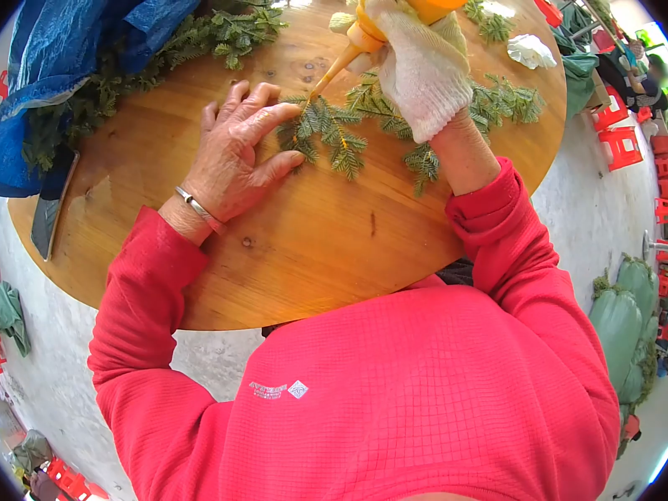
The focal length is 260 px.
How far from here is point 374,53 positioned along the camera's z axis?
0.537 ft

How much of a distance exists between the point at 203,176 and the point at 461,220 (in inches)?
9.02

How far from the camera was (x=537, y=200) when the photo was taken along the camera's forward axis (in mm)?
1031

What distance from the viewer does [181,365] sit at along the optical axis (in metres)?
0.93

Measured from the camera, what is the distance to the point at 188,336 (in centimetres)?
93.7

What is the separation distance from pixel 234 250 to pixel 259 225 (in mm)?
35

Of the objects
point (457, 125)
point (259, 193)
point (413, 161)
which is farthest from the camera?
point (413, 161)

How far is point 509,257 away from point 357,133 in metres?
0.19

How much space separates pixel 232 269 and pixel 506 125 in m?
0.37

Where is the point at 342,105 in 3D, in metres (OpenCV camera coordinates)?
(0.008, -0.146, 0.230)

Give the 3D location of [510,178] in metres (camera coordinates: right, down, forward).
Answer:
(0.151, -0.061, 0.175)

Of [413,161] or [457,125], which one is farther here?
[413,161]

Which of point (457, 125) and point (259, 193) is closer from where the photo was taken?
point (457, 125)

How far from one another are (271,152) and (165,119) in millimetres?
137

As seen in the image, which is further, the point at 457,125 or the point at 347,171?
the point at 347,171

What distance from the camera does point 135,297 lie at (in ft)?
0.55

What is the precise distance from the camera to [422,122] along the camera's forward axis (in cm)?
16.5

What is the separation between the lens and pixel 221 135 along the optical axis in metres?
0.17

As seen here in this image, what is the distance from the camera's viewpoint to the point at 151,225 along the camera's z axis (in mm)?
171

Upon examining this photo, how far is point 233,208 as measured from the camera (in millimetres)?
191

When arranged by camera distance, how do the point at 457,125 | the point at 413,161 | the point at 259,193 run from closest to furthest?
the point at 457,125 < the point at 259,193 < the point at 413,161

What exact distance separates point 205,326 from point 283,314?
8.4 centimetres

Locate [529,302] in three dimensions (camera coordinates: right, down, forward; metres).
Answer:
(0.185, 0.049, 0.187)
